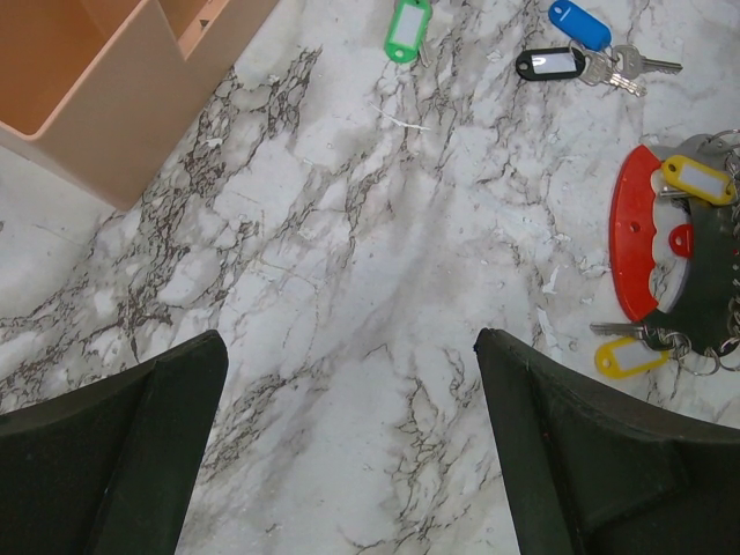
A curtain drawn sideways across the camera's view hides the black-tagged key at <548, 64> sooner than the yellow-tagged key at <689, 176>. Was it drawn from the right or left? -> left
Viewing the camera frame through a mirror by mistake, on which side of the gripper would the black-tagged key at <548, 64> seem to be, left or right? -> left
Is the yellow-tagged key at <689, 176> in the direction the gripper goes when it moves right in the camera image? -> yes
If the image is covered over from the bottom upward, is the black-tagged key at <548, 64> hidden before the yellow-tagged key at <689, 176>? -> no
